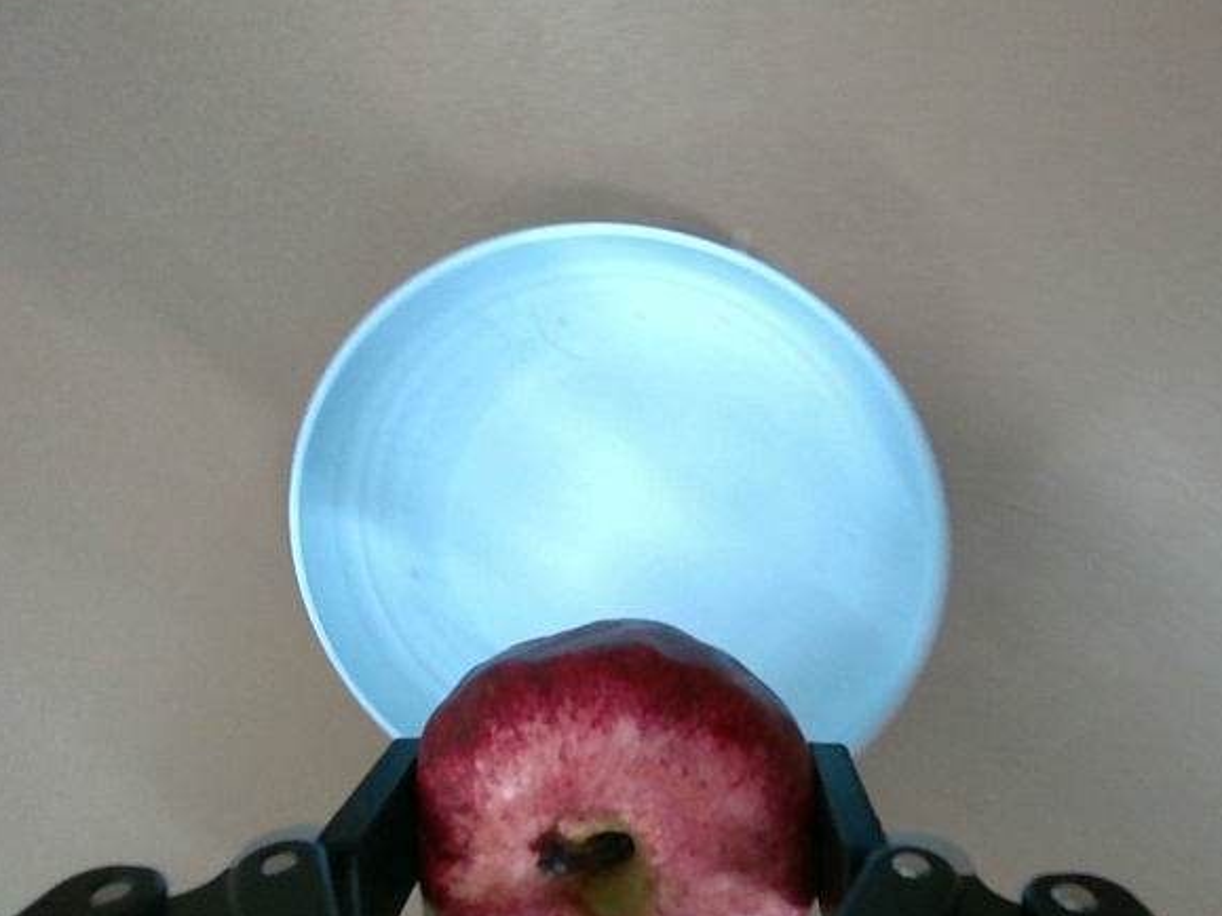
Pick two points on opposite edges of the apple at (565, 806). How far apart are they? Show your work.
Actual size ≈ 6.6 cm
Edge pixels: (421, 806), (813, 806)
Apparent size = 813 − 421 = 392 px
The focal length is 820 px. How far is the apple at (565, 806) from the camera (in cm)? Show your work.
Depth = focal length × actual size / apparent size = 820 × 6.6 / 392 = 13.8 cm
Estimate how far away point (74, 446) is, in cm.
27.3
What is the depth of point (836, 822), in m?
0.12
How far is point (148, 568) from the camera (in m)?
0.29
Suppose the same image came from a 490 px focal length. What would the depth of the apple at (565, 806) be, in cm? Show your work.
Depth = focal length × actual size / apparent size = 490 × 6.6 / 392 = 8.2 cm
